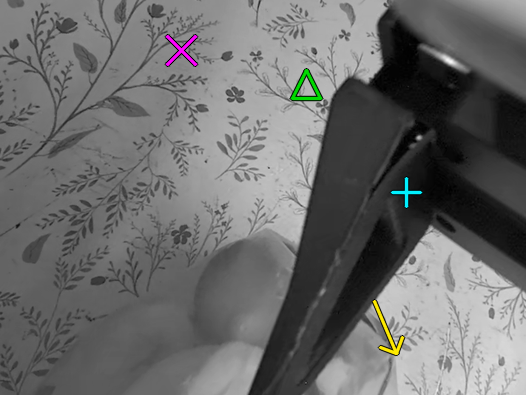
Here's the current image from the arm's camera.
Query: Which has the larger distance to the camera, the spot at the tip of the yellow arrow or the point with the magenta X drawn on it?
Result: point with the magenta X drawn on it
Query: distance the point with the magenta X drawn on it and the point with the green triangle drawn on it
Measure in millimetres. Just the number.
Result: 114
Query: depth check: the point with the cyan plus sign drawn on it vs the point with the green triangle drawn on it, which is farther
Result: point with the green triangle drawn on it
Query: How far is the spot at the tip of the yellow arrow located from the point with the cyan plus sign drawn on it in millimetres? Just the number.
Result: 285
